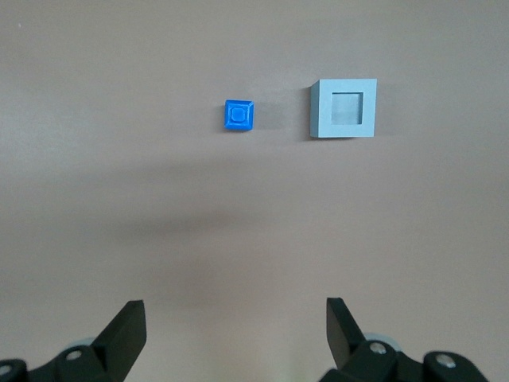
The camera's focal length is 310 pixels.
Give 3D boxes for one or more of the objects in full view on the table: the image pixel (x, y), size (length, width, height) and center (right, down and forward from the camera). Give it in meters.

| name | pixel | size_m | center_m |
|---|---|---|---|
| light blue square block | [346, 107] | [0.097, 0.088, 0.078] | [0.144, -0.138, 0.523] |

